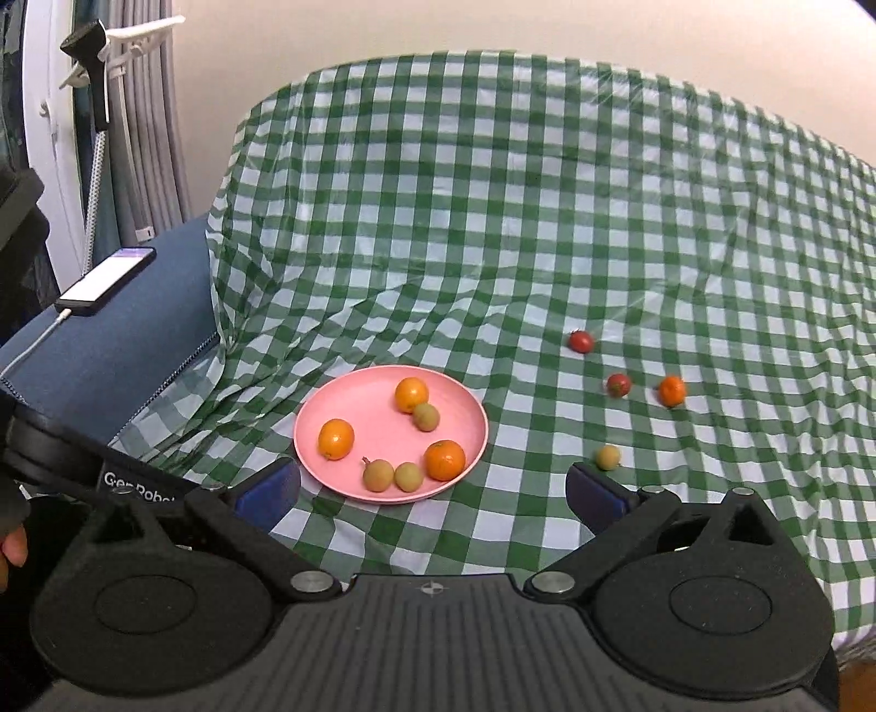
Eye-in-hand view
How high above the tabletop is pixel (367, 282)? Pixel (367, 282) is 0.019 meters above the tabletop.
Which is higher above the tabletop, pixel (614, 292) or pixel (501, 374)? The one that's higher is pixel (614, 292).
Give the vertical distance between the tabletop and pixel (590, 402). Measured up from the tabletop, pixel (590, 402) is at 0.000 meters.
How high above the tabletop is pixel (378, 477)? Pixel (378, 477) is 0.016 meters above the tabletop.
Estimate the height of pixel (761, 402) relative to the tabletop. Pixel (761, 402) is 0.019 meters above the tabletop.
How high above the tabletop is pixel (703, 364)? Measured up from the tabletop, pixel (703, 364) is at 0.018 meters.
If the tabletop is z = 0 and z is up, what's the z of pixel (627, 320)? Relative to the tabletop, the height of pixel (627, 320) is 0.033 meters.
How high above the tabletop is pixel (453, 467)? Relative to the tabletop, the height of pixel (453, 467) is 0.023 meters.
